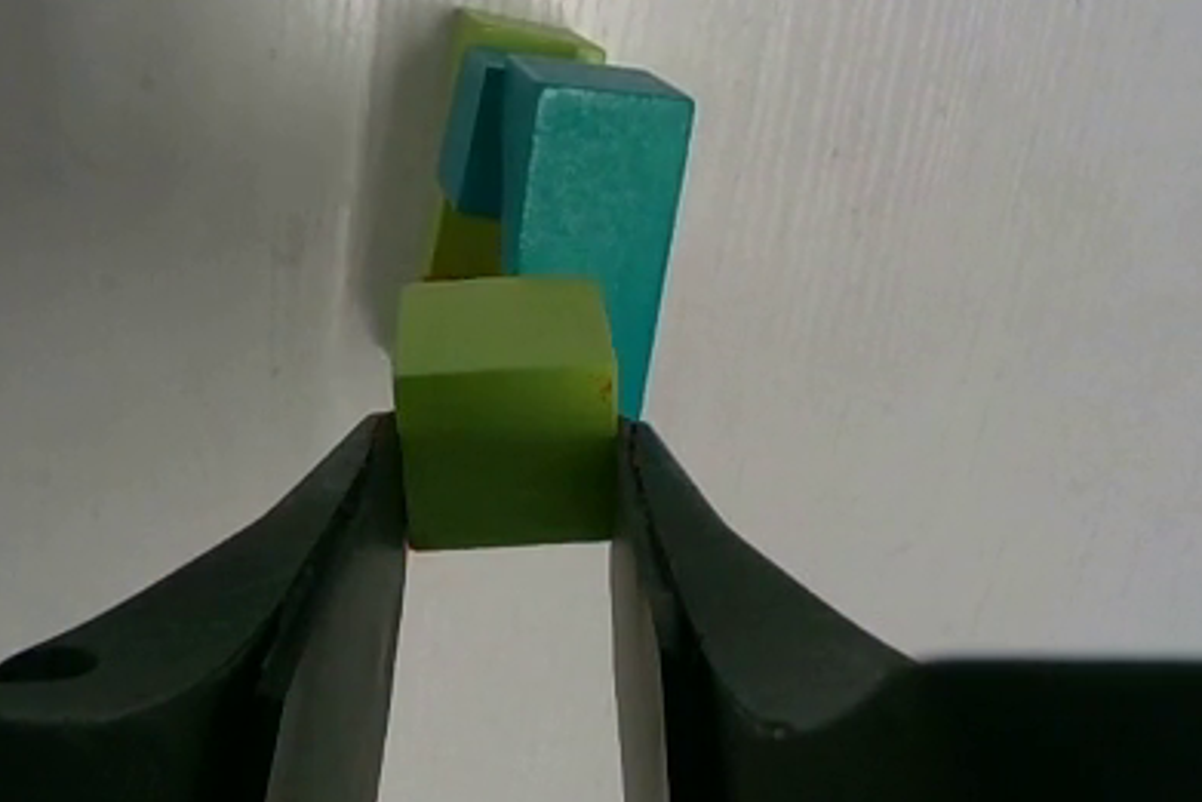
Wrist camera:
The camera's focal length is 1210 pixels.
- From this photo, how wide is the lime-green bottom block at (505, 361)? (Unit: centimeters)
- approx. 2.5 centimetres
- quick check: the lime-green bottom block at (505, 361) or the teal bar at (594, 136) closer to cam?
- the lime-green bottom block
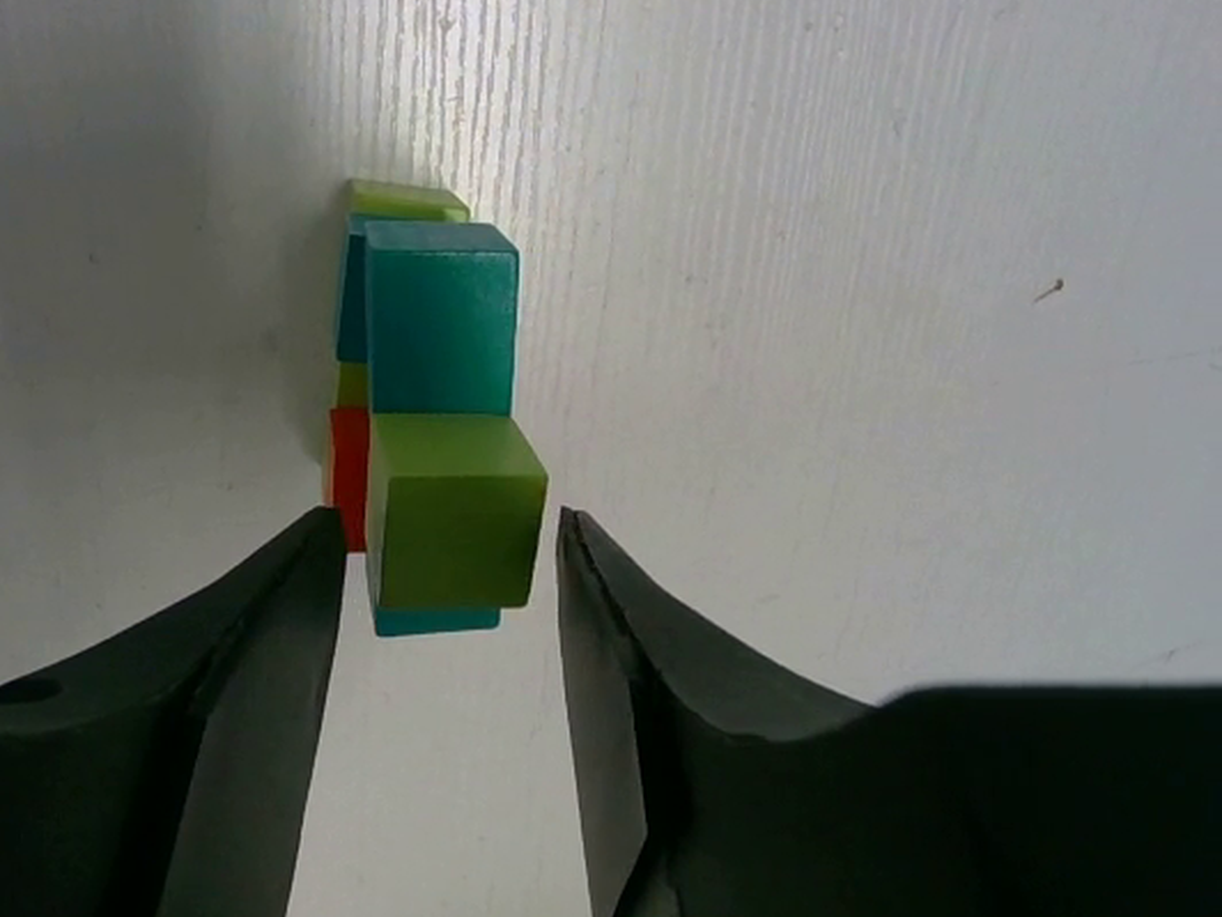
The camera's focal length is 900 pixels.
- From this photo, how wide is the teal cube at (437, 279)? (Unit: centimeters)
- approx. 2.5 centimetres
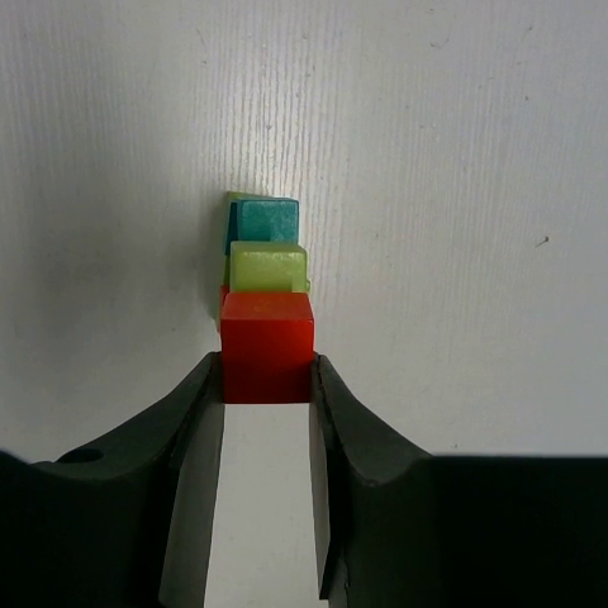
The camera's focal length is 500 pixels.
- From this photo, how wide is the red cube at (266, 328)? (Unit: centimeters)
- approx. 2.5 centimetres
